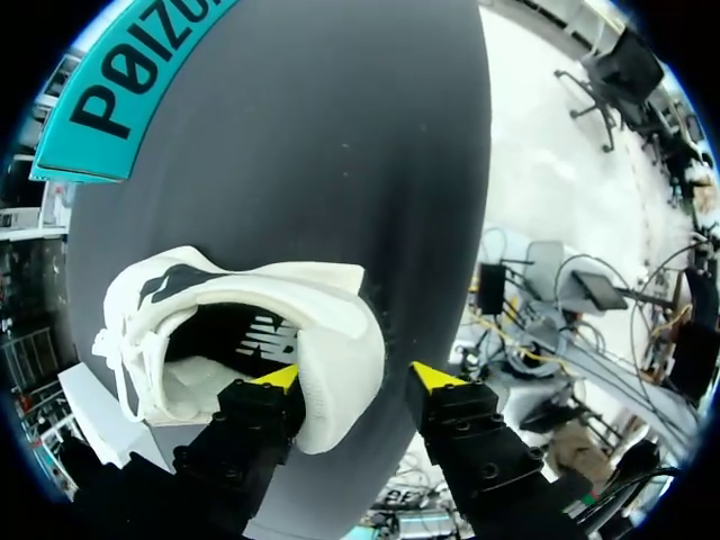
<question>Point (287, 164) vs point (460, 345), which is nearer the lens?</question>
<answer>Of point (460, 345) and point (287, 164), the one nearer the lens is point (287, 164).</answer>
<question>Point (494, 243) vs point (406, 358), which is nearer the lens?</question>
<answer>Of point (406, 358) and point (494, 243), the one nearer the lens is point (406, 358).</answer>
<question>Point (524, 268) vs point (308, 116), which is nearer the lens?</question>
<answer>Of point (308, 116) and point (524, 268), the one nearer the lens is point (308, 116).</answer>
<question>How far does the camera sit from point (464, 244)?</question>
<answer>Judging by eye, point (464, 244) is 174 millimetres from the camera.</answer>
